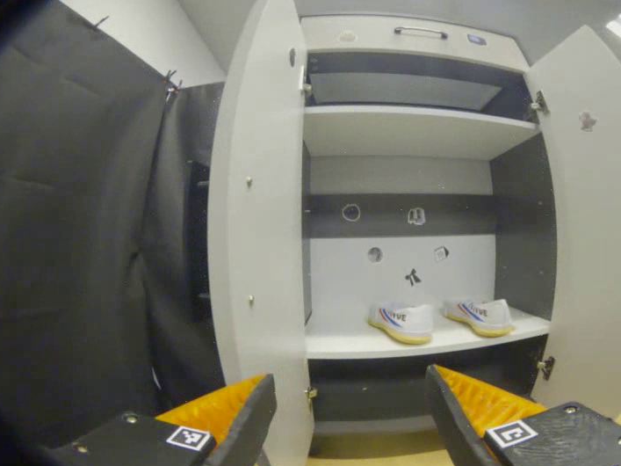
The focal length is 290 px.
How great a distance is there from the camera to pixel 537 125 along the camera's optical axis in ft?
1.346

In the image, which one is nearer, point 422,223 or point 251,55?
point 251,55

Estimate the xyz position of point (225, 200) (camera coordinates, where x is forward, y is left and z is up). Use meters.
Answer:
(0.175, 0.055, 0.024)

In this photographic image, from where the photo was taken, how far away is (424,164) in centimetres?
69.1

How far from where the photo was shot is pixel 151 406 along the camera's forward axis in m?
0.775

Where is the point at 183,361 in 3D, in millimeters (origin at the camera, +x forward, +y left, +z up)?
(916, 514, -564)

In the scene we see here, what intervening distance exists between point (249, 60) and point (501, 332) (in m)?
0.548

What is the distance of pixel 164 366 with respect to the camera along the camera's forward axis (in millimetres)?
905

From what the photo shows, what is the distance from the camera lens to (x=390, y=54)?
1.489 ft

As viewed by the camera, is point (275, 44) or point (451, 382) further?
point (275, 44)

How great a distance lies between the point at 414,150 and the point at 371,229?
0.859 ft

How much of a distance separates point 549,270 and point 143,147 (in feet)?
4.655

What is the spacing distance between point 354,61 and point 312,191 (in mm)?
384

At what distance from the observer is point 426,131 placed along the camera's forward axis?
1.751 feet

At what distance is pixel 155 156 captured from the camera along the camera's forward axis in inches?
40.83

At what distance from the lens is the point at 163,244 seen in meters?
0.962

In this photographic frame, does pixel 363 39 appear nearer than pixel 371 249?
Yes
